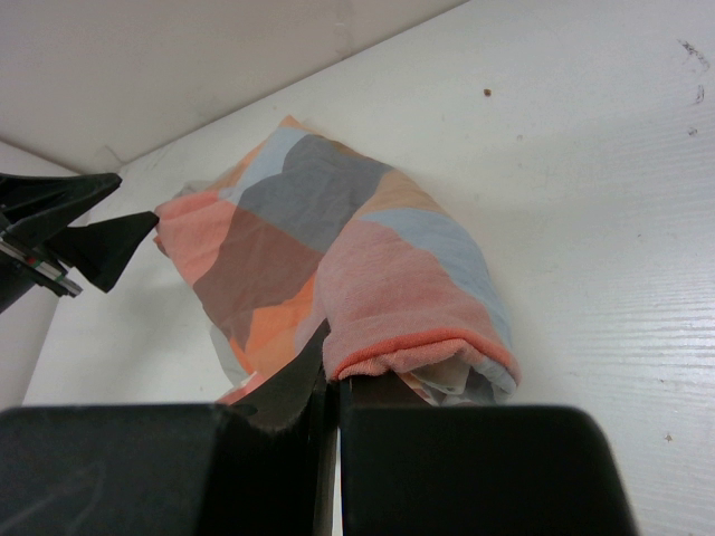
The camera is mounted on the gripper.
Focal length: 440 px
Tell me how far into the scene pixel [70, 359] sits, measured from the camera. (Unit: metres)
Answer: Approximately 0.596 metres.
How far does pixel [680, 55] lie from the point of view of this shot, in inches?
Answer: Depth: 9.5 inches.
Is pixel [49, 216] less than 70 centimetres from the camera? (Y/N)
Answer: Y
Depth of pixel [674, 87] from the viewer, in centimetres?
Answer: Maybe 23.7 centimetres.
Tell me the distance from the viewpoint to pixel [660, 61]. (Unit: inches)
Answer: 9.7 inches or so.
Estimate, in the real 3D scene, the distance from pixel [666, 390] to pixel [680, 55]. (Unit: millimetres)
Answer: 182 millimetres
